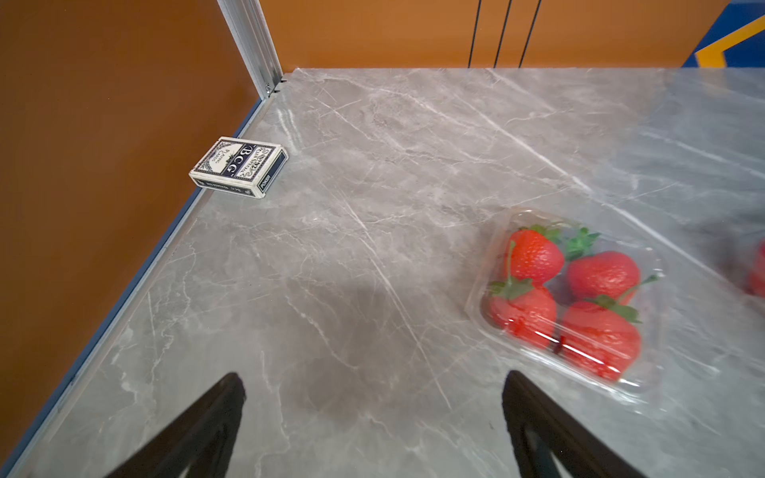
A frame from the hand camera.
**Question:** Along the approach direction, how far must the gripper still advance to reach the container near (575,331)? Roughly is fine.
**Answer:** Around 5 centimetres forward.

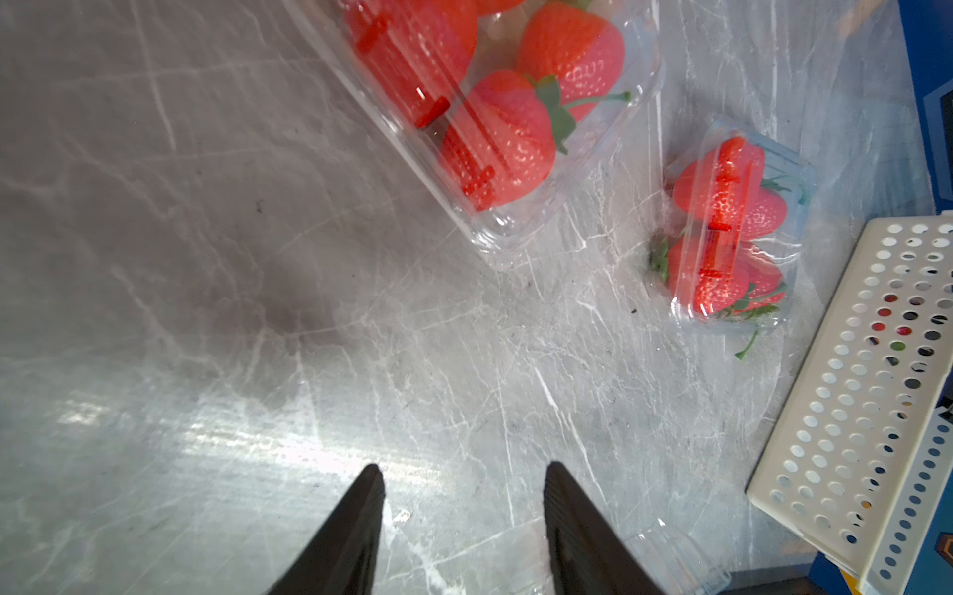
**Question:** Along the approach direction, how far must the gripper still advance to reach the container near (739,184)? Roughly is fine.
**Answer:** Around 11 centimetres forward.

